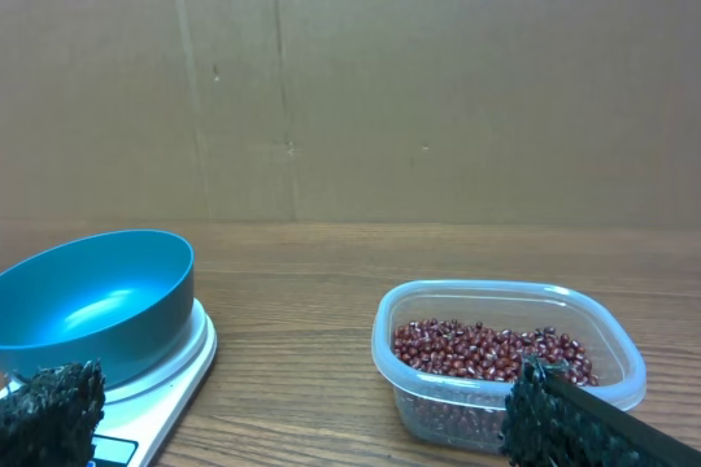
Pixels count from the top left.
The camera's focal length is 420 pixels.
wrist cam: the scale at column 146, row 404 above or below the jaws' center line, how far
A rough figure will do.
The scale is 0.18 m down.
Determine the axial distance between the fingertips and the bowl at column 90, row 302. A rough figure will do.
It's 0.26 m.
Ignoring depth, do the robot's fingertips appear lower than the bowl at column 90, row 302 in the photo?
Yes.
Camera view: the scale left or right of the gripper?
I'd say left.
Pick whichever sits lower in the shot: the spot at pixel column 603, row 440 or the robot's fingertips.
The spot at pixel column 603, row 440 is lower in the shot.
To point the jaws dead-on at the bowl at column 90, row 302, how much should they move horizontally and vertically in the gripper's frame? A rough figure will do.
The gripper should go 0.21 m left and 0.15 m down.
